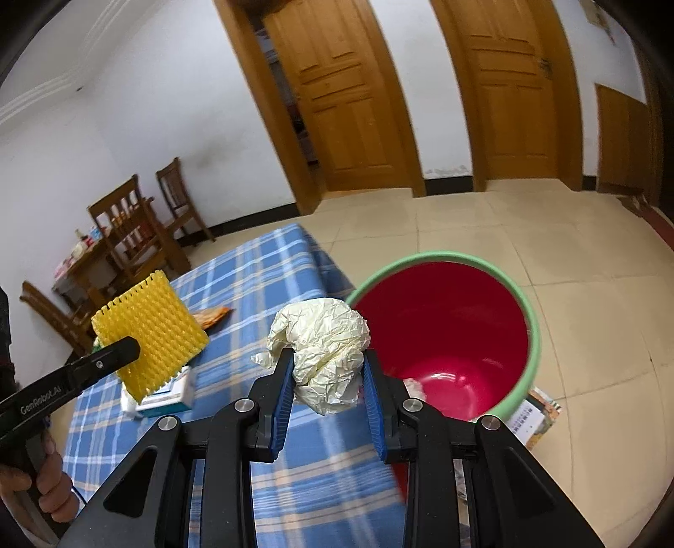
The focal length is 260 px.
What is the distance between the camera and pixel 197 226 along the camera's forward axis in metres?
2.324

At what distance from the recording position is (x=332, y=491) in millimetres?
139

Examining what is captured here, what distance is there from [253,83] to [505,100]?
1775 millimetres

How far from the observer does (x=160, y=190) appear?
6.946 ft

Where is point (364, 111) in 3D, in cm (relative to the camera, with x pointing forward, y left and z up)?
(157.5, -24.2, 129.5)

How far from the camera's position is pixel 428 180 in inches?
62.31

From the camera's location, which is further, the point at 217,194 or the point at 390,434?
the point at 217,194

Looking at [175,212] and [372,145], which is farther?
[175,212]

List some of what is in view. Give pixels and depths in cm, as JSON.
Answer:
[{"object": "small pale scrap", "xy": [415, 388], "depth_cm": 41.6}]

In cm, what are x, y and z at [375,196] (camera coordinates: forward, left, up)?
(189.6, -34.1, 70.4)

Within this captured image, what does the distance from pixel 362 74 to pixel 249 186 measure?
126.5cm

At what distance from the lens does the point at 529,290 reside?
2.695ft

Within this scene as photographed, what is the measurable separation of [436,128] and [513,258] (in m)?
0.955

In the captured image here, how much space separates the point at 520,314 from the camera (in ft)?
0.758

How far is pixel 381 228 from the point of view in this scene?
150.8cm

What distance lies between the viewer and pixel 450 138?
1342 mm

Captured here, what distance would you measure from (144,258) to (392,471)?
183.0 cm
